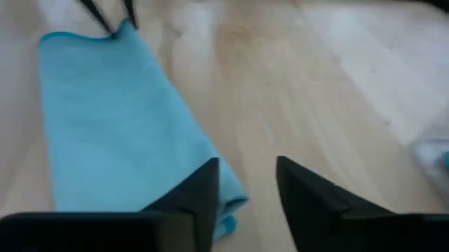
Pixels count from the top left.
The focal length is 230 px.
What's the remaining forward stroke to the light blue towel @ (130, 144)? Approx. 4.5 cm
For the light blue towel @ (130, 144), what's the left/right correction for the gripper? Left: 7.6 cm
